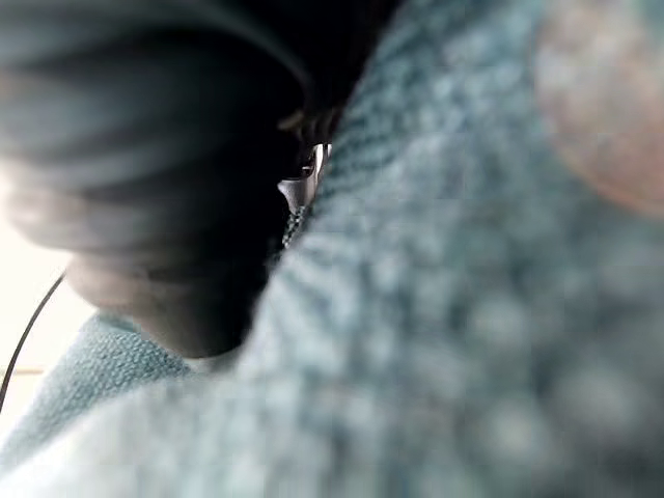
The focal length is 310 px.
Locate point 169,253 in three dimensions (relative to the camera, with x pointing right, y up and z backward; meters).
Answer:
(-0.027, 0.001, -0.055)

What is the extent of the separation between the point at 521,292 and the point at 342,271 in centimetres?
2.1

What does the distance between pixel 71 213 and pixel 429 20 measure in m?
0.061

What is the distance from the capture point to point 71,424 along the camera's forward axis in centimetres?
6.3

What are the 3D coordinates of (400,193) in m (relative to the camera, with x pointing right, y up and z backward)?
(0.011, 0.010, -0.044)

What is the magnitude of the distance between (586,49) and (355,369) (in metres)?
0.048

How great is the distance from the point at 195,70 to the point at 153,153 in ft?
0.042

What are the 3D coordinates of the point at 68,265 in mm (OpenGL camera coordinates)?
(-46, -1, -56)

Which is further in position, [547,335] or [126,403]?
[126,403]

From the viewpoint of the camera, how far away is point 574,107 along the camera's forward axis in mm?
35

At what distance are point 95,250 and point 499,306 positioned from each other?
0.201ft

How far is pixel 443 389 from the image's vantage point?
1.28 inches

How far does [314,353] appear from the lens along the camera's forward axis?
0.041 metres

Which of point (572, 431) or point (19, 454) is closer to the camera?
point (572, 431)

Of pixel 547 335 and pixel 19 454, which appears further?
pixel 19 454

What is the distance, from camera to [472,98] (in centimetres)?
4.1

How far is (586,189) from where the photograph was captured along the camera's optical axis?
3.3cm

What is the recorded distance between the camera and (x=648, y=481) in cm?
2.4

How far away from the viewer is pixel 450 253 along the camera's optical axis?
38mm

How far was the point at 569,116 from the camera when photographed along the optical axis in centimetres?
3.5

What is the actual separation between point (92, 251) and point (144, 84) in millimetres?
29
